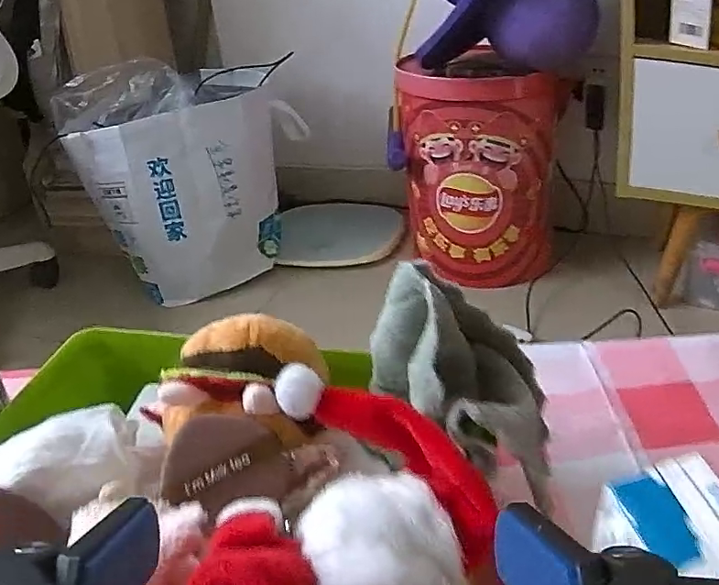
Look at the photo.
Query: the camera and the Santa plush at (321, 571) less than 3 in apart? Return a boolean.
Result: false
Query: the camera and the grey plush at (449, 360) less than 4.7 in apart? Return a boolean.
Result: false
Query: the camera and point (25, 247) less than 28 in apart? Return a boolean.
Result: false
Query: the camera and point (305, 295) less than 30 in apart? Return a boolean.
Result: false
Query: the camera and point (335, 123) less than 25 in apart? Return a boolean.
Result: false
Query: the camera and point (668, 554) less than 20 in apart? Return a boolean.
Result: true
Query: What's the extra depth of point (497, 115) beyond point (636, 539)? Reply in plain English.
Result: Roughly 30.4 in farther from the camera.
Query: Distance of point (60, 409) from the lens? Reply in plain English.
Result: The camera is 14.3 in from point (60, 409).
